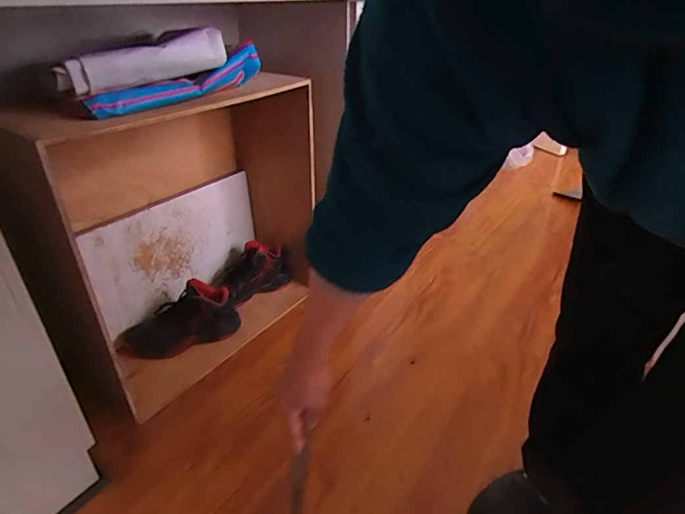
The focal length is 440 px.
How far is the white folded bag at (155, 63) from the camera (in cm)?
76.0
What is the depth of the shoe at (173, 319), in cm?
111.3
